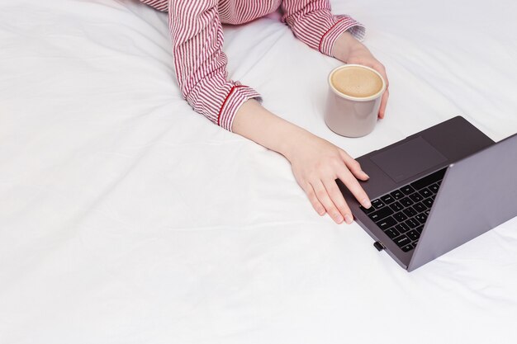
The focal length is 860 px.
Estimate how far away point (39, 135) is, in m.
1.314
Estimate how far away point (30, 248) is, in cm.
117.2
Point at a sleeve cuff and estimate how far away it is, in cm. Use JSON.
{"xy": [339, 30], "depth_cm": 151.0}
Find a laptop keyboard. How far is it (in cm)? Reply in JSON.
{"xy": [405, 209], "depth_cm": 121.9}
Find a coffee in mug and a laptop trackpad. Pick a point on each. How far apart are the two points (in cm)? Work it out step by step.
Coffee in mug: pixel (353, 100), depth ≈ 128.7 cm
Laptop trackpad: pixel (408, 159), depth ≈ 129.2 cm
Offset in the image plane ≈ 12.2 cm
Depth offset = 129.2 - 128.7 = 0.5 cm
Total distance = sqrt(offset in the image plane^2 + depth offset^2) = sqrt(12.2^2 + 0.5^2) = 12.2 cm
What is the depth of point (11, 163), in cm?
127.3
